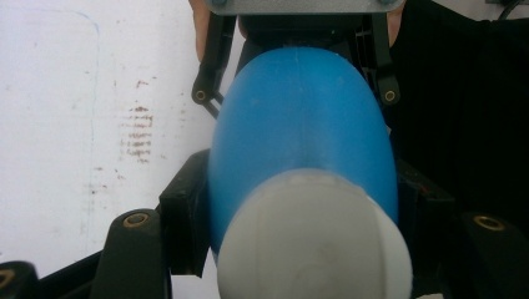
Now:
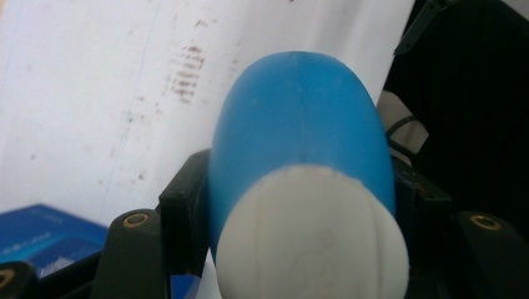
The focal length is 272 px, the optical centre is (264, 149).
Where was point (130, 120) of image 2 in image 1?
[93, 192]
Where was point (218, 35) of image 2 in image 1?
[161, 90]
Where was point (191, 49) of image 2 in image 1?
[137, 109]
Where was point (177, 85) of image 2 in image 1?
[132, 147]
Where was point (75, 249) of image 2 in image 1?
out of view
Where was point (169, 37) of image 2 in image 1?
[113, 103]
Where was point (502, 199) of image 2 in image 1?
[465, 181]
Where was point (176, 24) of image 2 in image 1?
[117, 89]
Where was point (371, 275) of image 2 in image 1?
moved
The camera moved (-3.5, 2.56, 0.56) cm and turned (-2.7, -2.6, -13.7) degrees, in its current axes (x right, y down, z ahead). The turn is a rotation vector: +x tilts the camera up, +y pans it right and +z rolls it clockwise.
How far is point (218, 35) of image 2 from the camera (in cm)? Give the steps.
Same point in image 1: (161, 90)
Lens distortion: small
Corrected for the turn = (161, 90) rotated by (2.7, 2.6, 13.7) degrees = (192, 56)
Parallax in x = 192 - 218 = -26 px
Pixels from centre = 192 - 264 = -72 px
Depth = (focal length * move right - pixels from centre * move ahead) / parallax = (272 * (-3.5) - (-72) * 0.56) / (-26) = (-952 - (-40.32)) / (-26) = -911.68 / (-26) = 35.1 cm
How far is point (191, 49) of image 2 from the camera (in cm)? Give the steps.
Same point in image 1: (137, 109)
Lens distortion: small
Corrected for the turn = (137, 109) rotated by (2.7, 2.6, 13.7) degrees = (165, 69)
Parallax in x = 165 - 191 = -26 px
Pixels from centre = 165 - 264 = -99 px
Depth = (focal length * move right - pixels from centre * move ahead) / parallax = (272 * (-3.5) - (-99) * 0.56) / (-26) = (-952 - (-55.44)) / (-26) = -896.56 / (-26) = 34.5 cm
